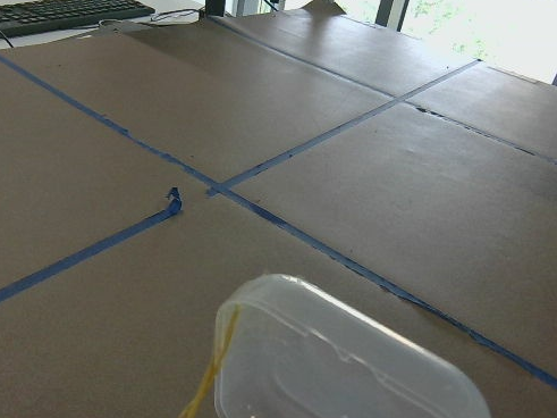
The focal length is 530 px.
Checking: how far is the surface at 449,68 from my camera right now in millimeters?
991

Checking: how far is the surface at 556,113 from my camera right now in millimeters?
874

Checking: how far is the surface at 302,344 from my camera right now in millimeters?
196

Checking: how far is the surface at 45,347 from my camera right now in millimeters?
318

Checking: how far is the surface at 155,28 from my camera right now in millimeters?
878

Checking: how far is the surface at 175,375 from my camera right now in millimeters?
317

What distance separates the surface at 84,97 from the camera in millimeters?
613

